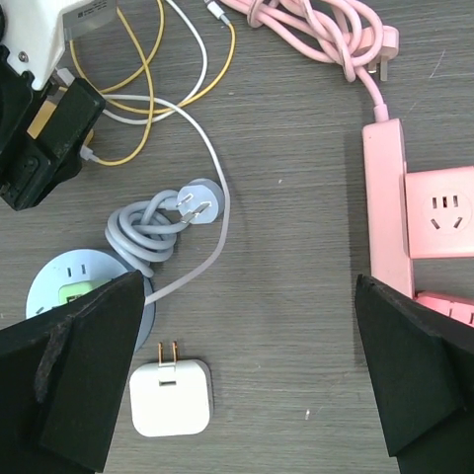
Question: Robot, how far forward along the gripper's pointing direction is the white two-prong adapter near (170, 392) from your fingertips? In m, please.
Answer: Something like 0.021 m.

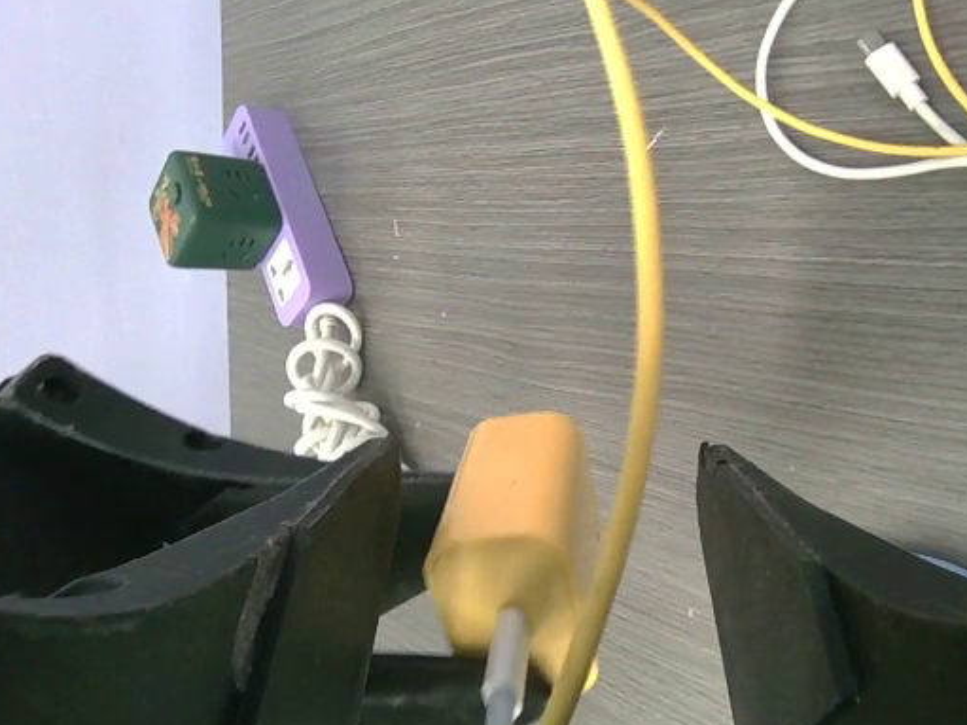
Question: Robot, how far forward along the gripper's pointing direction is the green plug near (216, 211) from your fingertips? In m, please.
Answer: Something like 0.275 m.

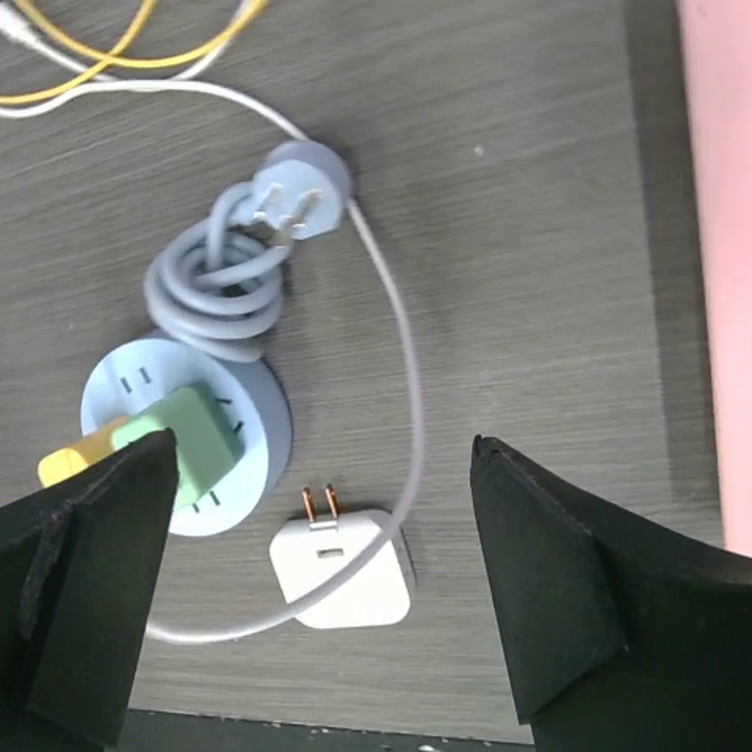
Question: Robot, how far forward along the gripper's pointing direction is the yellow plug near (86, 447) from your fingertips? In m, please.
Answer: Something like 0.056 m.

